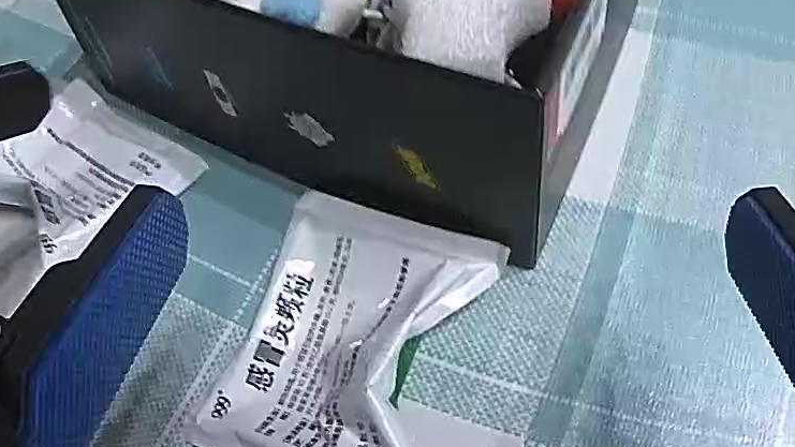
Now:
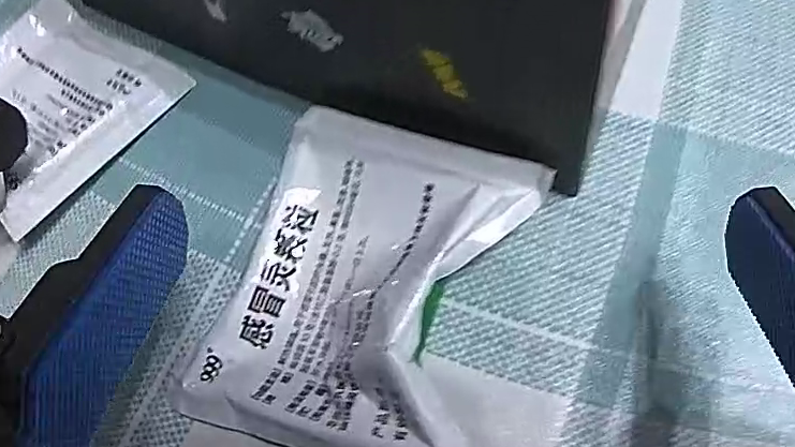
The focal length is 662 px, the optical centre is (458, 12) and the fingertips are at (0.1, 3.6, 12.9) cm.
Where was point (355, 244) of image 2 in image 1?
[344, 307]
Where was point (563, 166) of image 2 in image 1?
[517, 246]
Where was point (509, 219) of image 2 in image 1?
[471, 288]
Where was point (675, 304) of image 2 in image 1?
[617, 360]
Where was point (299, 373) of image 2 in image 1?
[295, 412]
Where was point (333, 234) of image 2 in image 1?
[325, 298]
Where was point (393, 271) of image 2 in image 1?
[375, 329]
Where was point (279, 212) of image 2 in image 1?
[280, 279]
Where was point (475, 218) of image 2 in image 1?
[443, 286]
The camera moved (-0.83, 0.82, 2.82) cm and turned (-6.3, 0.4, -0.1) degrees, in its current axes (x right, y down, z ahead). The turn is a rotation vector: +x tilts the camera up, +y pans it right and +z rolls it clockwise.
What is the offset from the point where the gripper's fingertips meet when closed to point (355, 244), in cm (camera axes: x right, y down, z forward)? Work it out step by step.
Same point in image 1: (344, 307)
Lens distortion: too large to triangulate
Depth by eye ≈ 13.9 cm
Right of the camera ≈ -2.3 cm
Down from the camera ≈ 5.2 cm
Offset = (right, down, depth) − fingertips = (-2.3, 5.2, 13.9) − (0.1, 3.6, 12.9) = (-2.4, 1.6, 1.0) cm
Would closing now pinch that exact spot? maybe
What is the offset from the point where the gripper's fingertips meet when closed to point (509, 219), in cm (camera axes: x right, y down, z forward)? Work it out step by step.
Same point in image 1: (471, 288)
Lens distortion: significant, but it mostly cancels in the depth
Corrected for the turn = (471, 288) rotated by (6.3, -0.4, 0.1) degrees = (466, 206)
Disparity in x = 466 − 509 = -43 px
Pixels from centre = 466 − 458 = 8 px
Depth = (focal length × move right − pixels from centre × move ahead) / disparity = (662 × (-0.83) − 8 × 2.82) / (-43) = (-549.46 − 22.56) / (-43) = -572.02 / (-43) = 13.3 cm
Right of the camera ≈ 1.1 cm
Down from the camera ≈ 4.3 cm
Offset = (right, down, depth) − fingertips = (1.1, 4.3, 13.3) − (0.1, 3.6, 12.9) = (1.0, 0.7, 0.4) cm
Would closing now pinch that exact spot? yes
